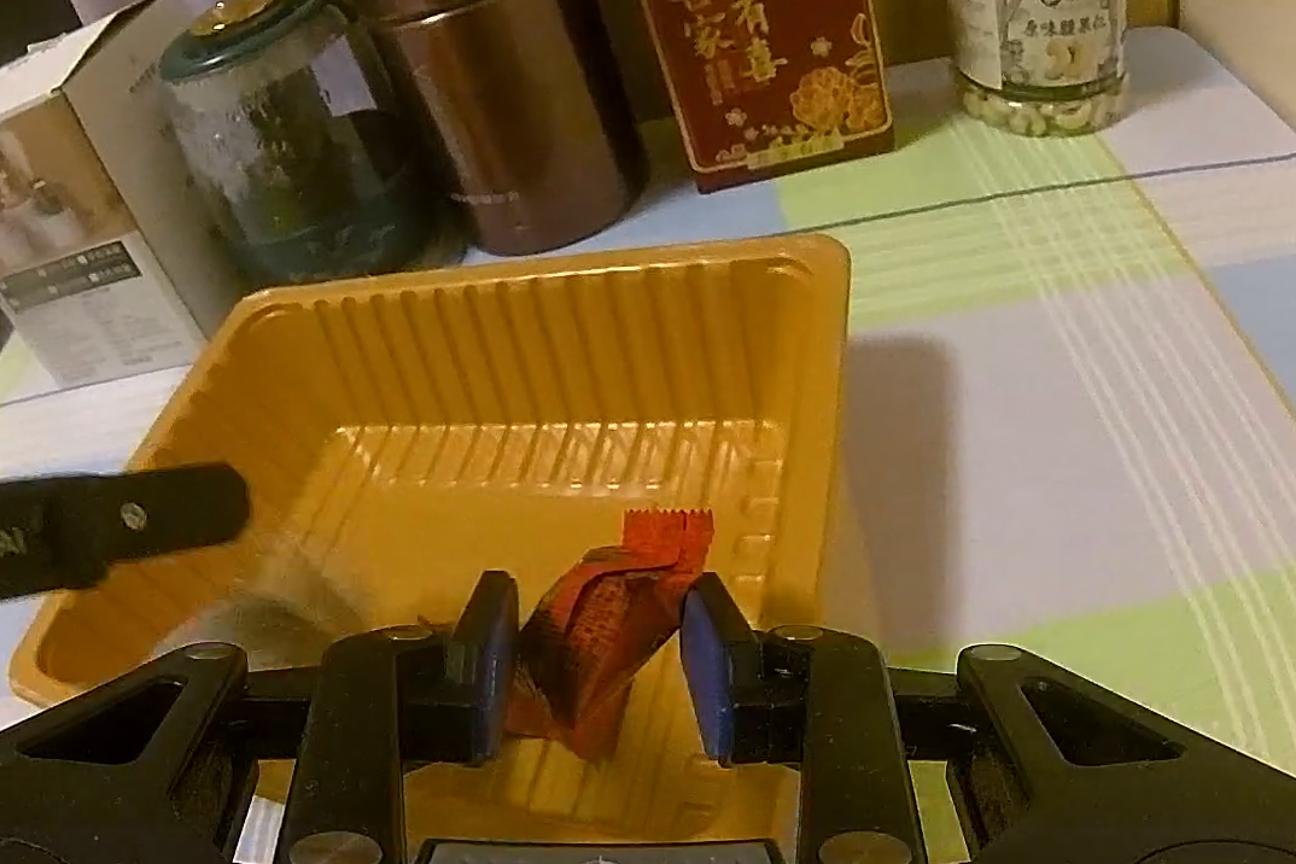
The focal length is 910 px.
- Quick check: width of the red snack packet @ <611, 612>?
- 1.9cm
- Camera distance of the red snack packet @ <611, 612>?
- That's 13.4cm.
